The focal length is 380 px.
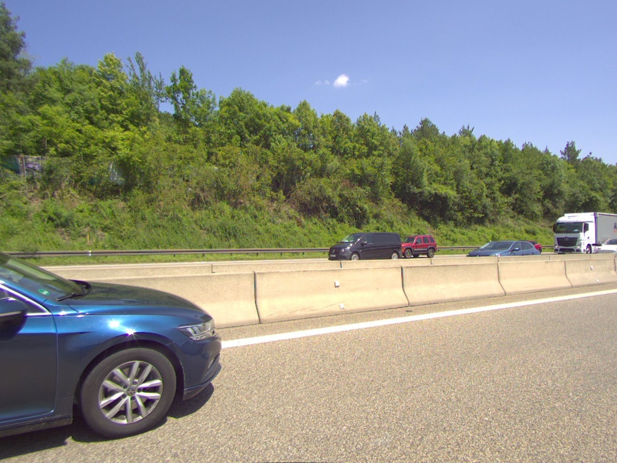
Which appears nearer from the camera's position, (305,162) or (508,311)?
(508,311)

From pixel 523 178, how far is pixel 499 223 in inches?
415

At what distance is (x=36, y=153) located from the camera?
30.1m

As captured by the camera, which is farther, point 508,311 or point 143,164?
point 143,164

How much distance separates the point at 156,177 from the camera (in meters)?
32.1

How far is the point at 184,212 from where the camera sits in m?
33.7

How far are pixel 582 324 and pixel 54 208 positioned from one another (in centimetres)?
3092

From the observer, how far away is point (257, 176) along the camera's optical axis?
38524 mm

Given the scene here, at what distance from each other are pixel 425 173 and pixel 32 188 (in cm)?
4213

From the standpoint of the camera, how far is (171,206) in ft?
110

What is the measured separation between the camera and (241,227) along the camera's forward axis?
34.3 m

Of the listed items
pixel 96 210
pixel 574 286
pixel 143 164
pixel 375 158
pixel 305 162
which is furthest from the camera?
pixel 375 158

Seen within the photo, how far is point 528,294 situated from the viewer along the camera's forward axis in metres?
9.83

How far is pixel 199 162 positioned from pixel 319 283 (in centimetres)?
3333

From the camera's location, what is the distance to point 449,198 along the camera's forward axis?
5098 cm

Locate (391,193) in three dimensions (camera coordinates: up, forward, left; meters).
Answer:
(4.81, 50.46, -10.98)

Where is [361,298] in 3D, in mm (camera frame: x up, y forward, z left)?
(-1283, 7583, -1045)

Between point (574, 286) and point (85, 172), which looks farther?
point (85, 172)

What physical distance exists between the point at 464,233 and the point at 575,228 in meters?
13.7

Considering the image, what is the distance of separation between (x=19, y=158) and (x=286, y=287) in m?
32.7

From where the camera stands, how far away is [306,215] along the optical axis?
4090cm

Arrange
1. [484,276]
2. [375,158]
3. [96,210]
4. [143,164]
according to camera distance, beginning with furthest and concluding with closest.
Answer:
[375,158], [143,164], [96,210], [484,276]

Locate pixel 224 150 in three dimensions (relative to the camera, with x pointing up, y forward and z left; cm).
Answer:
(773, 3748, 836)
